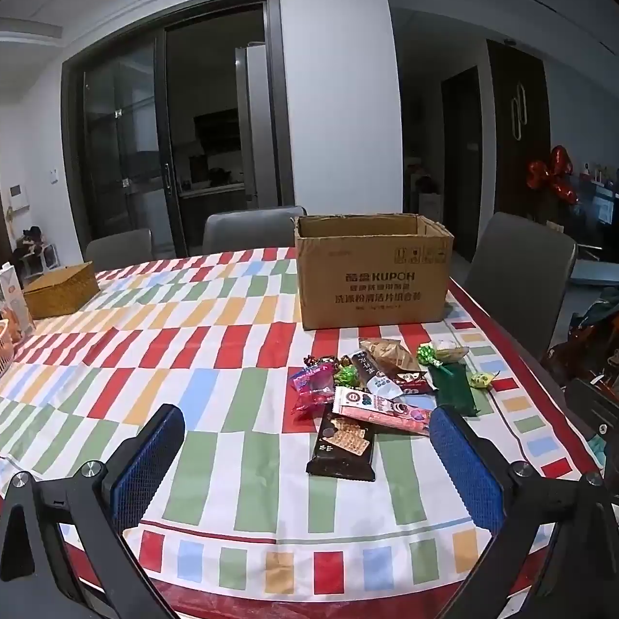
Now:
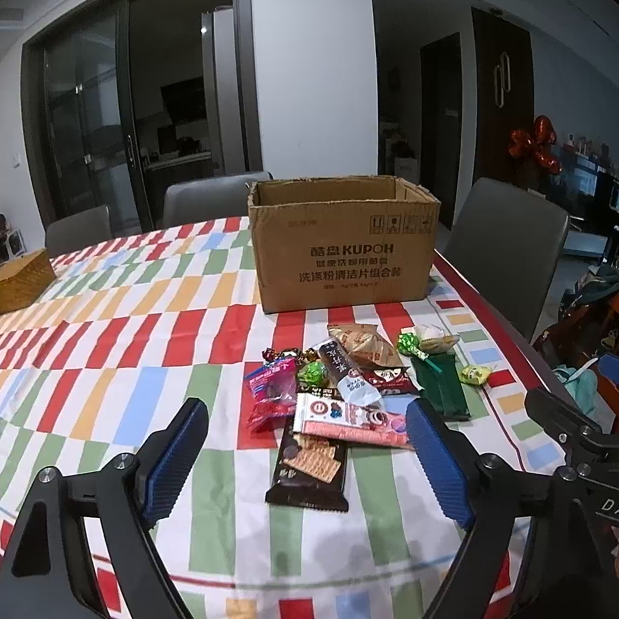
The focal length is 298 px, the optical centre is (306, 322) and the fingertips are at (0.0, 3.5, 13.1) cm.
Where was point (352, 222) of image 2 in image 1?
[380, 253]
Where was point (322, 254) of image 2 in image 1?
[355, 279]
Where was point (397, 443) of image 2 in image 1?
[415, 428]
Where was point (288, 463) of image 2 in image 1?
[326, 440]
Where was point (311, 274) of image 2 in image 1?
[345, 297]
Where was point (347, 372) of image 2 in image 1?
[375, 373]
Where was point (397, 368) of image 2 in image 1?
[416, 372]
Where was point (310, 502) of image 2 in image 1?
[343, 473]
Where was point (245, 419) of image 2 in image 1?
[289, 409]
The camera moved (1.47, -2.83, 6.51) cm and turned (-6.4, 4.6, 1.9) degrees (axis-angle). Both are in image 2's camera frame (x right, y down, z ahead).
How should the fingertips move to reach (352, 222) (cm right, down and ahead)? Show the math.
Match in image 1: (380, 253)
Lens distortion: small
Without the rotation = (380, 253) rotated by (6.4, -4.6, -1.9) degrees = (354, 216)
Parallax in y = 216 - 222 = -6 px, too small to triangulate
Estimated depth ~ 32.5 cm
Right of the camera ~ 5.3 cm
Down from the camera ~ -11.5 cm
Offset = (right, down, depth) - fingertips = (5.3, -11.5, 32.5) - (0.0, 3.5, 13.1) = (5.3, -15.0, 19.4) cm
Between the fingers? no
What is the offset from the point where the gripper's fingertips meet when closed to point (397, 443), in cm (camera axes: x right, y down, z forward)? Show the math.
Match in image 1: (415, 428)
Lens distortion: large, but it has little effect on this depth
Without the rotation = (415, 428) rotated by (6.4, -4.6, -1.9) degrees = (388, 387)
Parallax in y = 387 - 443 = -56 px
Pixels from centre = 387 - 322 = 65 px
Depth = (focal length * move down - pixels from centre * move ahead) / parallax = (298 * (-2.83) - 65 * 6.51) / (-56) = (-843.34 - 423.15) / (-56) = -1266.49 / (-56) = 22.6 cm
Right of the camera ~ 7.6 cm
Down from the camera ~ 10.1 cm
Offset = (right, down, depth) - fingertips = (7.6, 10.1, 22.6) - (0.0, 3.5, 13.1) = (7.6, 6.6, 9.5) cm
Between the fingers? no
